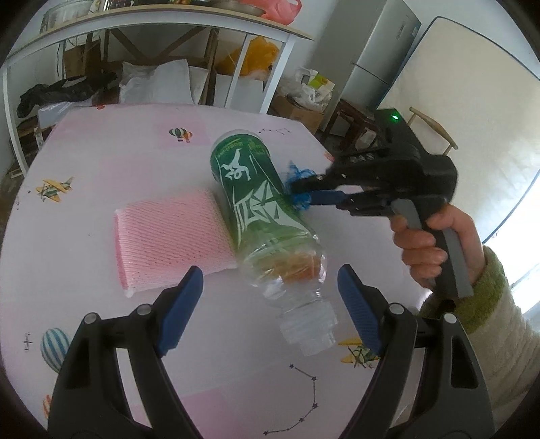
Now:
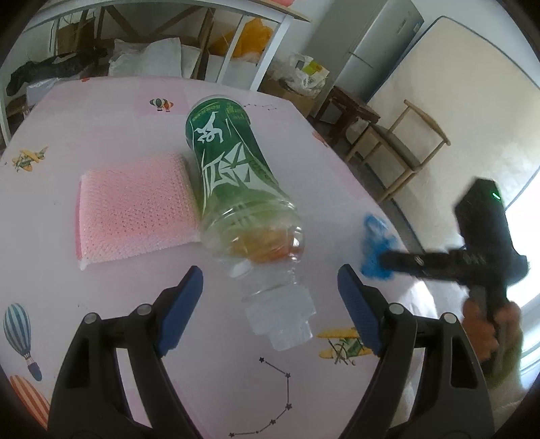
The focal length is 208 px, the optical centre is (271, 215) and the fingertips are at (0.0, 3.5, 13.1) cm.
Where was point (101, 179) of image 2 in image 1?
[138, 215]
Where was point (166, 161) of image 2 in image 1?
[197, 197]
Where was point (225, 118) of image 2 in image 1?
[249, 154]
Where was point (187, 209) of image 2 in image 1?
[223, 241]
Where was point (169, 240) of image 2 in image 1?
[209, 268]
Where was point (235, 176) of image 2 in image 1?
[266, 213]
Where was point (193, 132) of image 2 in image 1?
[220, 168]
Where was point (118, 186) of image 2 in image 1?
[156, 221]
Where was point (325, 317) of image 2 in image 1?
[345, 328]
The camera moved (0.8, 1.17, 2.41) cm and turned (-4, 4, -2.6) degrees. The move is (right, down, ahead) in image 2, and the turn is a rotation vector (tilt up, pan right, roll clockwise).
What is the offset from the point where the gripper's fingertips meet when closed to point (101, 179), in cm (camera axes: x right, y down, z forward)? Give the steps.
Match in image 1: (138, 215)
Lens distortion: too large to triangulate
Depth ≈ 11.5 cm
Right of the camera ≈ -12.8 cm
Down from the camera ≈ -2.7 cm
From the fingertips = (right, down, depth) - fingertips = (-12.8, -2.7, 11.5) - (0.0, 3.5, 13.1) = (-12.8, -6.2, -1.6) cm
Between the fingers? no
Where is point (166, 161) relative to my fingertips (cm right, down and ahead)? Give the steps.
Match in image 1: (197, 197)
Lens distortion: too large to triangulate
Depth ≈ 15.4 cm
Right of the camera ≈ -8.8 cm
Down from the camera ≈ -4.6 cm
From the fingertips = (right, down, depth) - fingertips = (-8.8, -4.6, 15.4) - (0.0, 3.5, 13.1) = (-8.8, -8.1, 2.3) cm
Between the fingers? no
